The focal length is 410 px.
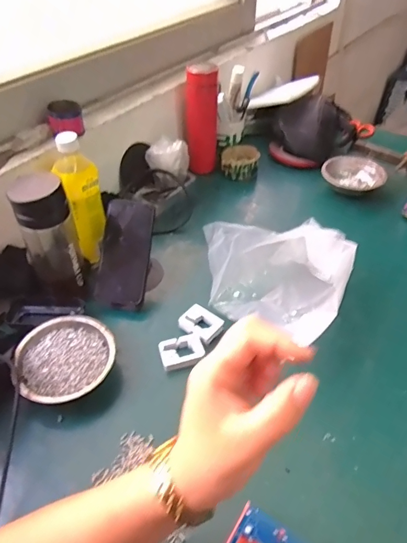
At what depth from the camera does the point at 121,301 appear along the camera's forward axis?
2.104 feet

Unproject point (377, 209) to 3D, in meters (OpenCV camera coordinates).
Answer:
(0.369, -0.131, 0.873)

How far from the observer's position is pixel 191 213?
2.601 feet

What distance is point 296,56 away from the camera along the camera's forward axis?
1.274 metres

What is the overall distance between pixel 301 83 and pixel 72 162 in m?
0.717

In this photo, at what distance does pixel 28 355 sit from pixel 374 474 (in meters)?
0.456

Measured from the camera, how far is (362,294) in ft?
2.164

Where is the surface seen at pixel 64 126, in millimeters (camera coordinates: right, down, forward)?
(-220, -230, 654)

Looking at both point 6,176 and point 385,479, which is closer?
point 385,479

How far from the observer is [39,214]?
0.546 metres

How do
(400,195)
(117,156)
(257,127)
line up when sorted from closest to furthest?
(117,156) < (400,195) < (257,127)

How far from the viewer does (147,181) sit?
846 millimetres

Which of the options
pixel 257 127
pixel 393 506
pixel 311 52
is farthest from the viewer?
pixel 311 52

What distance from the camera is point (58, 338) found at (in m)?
0.567

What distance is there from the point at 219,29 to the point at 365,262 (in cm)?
67.5

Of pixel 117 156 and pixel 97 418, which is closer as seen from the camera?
pixel 97 418

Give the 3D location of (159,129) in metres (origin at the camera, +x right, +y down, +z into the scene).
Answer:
(-0.089, -0.289, 0.842)

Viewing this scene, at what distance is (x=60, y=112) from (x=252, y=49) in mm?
616

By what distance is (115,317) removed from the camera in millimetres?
661

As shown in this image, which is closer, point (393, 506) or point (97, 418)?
point (393, 506)

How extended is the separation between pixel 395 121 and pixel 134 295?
7.550 ft

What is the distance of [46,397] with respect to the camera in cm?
51.3

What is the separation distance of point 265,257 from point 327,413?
269 mm
